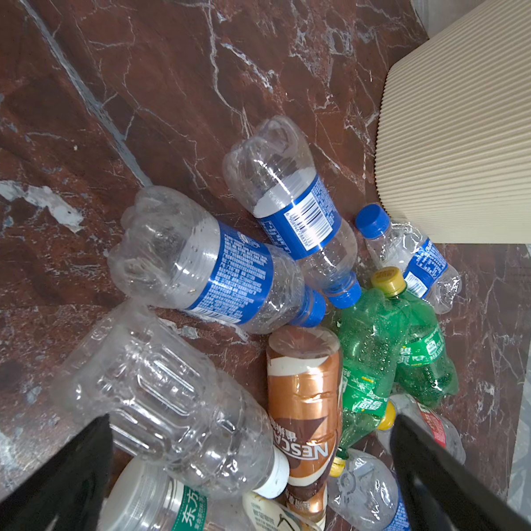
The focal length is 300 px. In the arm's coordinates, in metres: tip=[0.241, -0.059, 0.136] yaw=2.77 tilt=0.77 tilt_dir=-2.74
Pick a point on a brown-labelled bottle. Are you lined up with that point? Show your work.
Brown-labelled bottle: pixel (305, 399)
Going straight down, the gripper lands at: (169, 377)
Error right in the image ≈ 0.102 m
Error up in the image ≈ -0.034 m
Image right, in the arm's axes = (cos(yaw), sin(yaw)) = (cos(2.77), sin(2.77)) = (-0.932, 0.363)
Image up, in the arm's axes = (-sin(yaw), cos(yaw)) = (-0.363, -0.932)
Move = error right × image right + error up × image up = 0.102 × (-0.932, 0.363) + (-0.034) × (-0.363, -0.932) = (-0.083, 0.069) m
Target = tip + move = (0.241, -0.059) + (-0.083, 0.069) = (0.158, 0.010) m
Length of the move = √((-0.083)² + 0.069²) = 0.108 m
Lined up (within 0.02 m)? 0.108 ≥ 0.02, so no
